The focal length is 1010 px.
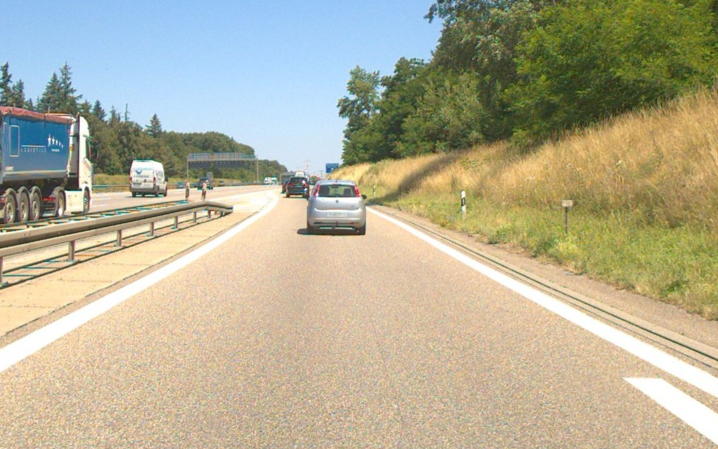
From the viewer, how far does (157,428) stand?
6212 millimetres

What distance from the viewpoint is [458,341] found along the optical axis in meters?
9.64

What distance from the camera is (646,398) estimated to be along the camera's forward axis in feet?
23.9

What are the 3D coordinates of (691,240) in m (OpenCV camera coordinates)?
(4.92, 0.23, 15.22)

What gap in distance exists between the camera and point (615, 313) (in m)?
12.0

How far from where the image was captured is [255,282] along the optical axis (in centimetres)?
1487

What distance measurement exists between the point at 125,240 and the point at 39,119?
375 inches

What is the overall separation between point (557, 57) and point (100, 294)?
27891mm

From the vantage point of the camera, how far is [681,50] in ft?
112

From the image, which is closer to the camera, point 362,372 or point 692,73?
point 362,372

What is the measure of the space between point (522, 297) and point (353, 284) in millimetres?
2753

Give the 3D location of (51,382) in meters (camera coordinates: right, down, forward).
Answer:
(-2.26, 1.10, 7.43)

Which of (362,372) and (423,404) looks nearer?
(423,404)

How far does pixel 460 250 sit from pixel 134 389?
15.1m

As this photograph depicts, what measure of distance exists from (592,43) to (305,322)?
96.6ft

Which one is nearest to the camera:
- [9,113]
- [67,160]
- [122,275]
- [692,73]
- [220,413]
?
[220,413]

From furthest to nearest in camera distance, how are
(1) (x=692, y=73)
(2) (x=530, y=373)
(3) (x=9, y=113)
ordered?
(1) (x=692, y=73), (3) (x=9, y=113), (2) (x=530, y=373)

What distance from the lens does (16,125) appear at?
29103 millimetres

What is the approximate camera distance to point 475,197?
39.3 meters

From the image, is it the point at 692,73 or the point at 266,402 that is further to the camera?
the point at 692,73

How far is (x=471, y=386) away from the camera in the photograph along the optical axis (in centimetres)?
763

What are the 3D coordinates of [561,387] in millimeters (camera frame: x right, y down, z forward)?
(1498, 1145, 7645)

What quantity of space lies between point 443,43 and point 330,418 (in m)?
55.9
